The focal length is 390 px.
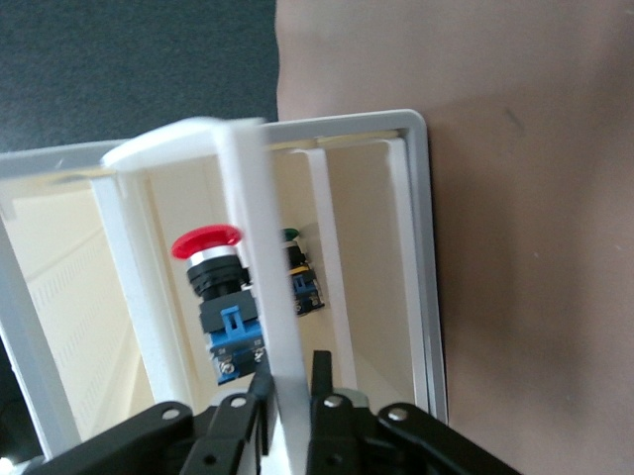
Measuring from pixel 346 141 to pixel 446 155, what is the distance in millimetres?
72

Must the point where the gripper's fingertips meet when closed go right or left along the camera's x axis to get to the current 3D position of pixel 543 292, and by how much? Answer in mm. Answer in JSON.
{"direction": "right", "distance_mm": 135}

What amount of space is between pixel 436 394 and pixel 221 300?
9.36 inches

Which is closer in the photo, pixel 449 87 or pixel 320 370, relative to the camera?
pixel 320 370

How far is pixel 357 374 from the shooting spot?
0.368 meters

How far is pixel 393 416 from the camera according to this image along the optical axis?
0.109 metres

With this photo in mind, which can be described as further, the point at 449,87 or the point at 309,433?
the point at 449,87

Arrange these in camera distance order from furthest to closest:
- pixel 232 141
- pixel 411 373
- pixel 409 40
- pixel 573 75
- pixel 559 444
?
pixel 411 373 → pixel 409 40 → pixel 559 444 → pixel 573 75 → pixel 232 141

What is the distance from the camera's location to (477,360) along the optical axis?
28.1 centimetres

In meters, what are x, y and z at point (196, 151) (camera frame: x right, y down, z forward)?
(-0.050, -0.036, 0.155)

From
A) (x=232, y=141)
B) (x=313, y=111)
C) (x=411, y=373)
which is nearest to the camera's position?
(x=232, y=141)

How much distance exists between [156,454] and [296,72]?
0.531m

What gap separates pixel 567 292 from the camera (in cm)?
19.9

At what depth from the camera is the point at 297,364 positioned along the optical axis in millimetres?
142

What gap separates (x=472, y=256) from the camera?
265mm

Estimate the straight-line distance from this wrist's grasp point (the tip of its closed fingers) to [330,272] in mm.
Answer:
129

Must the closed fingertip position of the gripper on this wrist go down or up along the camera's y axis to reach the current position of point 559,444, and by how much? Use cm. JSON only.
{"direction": "down", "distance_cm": 5.7}

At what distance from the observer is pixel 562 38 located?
0.577 ft

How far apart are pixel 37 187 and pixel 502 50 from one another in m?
0.284

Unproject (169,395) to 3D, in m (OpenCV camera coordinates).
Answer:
(-0.100, 0.103, 0.255)

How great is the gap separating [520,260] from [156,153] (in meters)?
0.207

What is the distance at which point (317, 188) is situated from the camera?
0.888 feet

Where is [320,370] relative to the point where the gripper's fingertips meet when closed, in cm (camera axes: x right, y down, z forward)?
(1.0, -1.5, -2.3)

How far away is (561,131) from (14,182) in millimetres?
289

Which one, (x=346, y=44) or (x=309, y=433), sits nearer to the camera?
(x=309, y=433)

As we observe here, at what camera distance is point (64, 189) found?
267mm

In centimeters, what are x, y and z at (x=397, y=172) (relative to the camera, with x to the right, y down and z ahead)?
(6.0, -5.3, 29.5)
